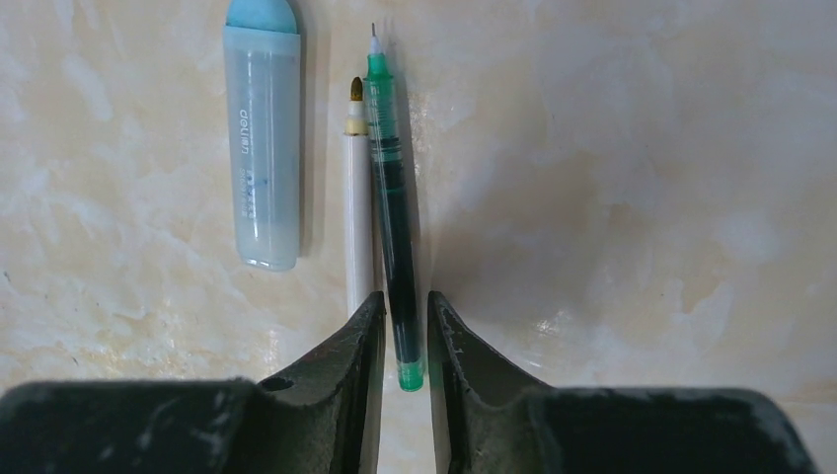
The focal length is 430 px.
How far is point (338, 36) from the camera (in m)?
0.128
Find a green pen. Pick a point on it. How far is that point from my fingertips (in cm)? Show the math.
Where the fingertips would meet: at (407, 299), depth ≈ 14.9 cm
Green pen: at (379, 84), depth ≈ 12.3 cm
Ahead = object depth − fingertip depth = 12.3 − 14.9 = -2.6 cm
Right of the fingertips ≈ -0.7 cm
Down from the fingertips ≈ -6.5 cm
Distance = √(ahead² + right² + down²) = √((-2.6)² + (-0.7)² + (-6.5)²) = 7.0 cm
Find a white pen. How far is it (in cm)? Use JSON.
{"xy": [355, 137], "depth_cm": 13.0}
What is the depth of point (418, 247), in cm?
14.6
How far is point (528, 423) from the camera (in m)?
0.034
